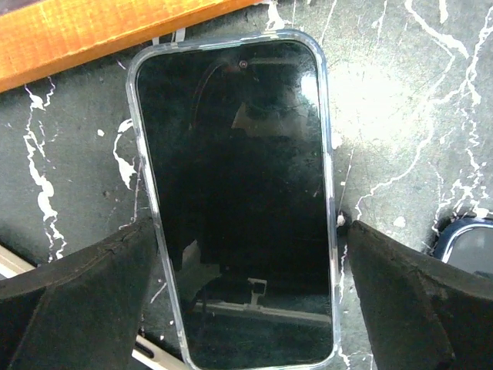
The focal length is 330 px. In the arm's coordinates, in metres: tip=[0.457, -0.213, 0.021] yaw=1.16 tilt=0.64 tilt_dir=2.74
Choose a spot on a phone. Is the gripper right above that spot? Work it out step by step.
Phone: pixel (229, 104)
Spot straight below the gripper: (251, 227)
Error right in the image ≈ -0.008 m
Error up in the image ≈ 0.053 m
Image right, in the arm's axes = (cos(yaw), sin(yaw)) = (cos(1.16), sin(1.16)) = (0.399, 0.917)
Image up, in the arm's axes = (-sin(yaw), cos(yaw)) = (-0.917, 0.399)
Move = error right * image right + error up * image up = -0.008 * (0.399, 0.917) + 0.053 * (-0.917, 0.399) = (-0.052, 0.014) m
New position = tip + move = (0.457, -0.213) + (-0.052, 0.014) = (0.405, -0.199) m
Distance to move = sqrt((-0.052)^2 + 0.014^2) = 0.054 m
Lined up (within 0.02 m)? 0.054 >= 0.02, so no
